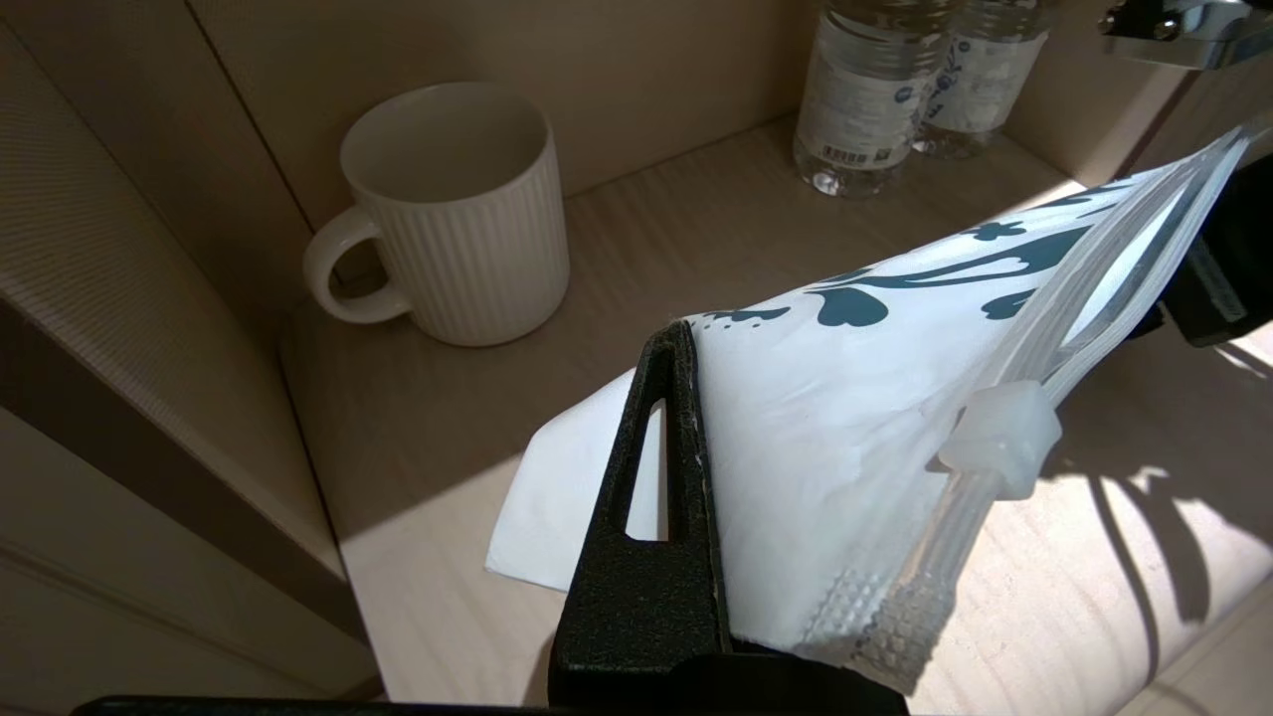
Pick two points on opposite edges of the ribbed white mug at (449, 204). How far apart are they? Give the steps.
True size ≈ 12.1 cm
Endpoints: (422, 330), (476, 83)
Apparent size = sqrt((476 - 422)^2 + (330 - 83)^2) = 253 px
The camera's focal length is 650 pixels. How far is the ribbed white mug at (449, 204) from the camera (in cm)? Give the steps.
Distance = focal length * true size / apparent size = 650 * 12.1 / 253 = 31.1 cm
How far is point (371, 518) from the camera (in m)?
0.279
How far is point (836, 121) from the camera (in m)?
0.360
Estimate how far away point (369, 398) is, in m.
0.315
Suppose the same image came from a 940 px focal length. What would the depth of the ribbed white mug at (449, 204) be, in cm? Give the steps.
Distance = focal length * true size / apparent size = 940 * 12.1 / 253 = 45.0 cm
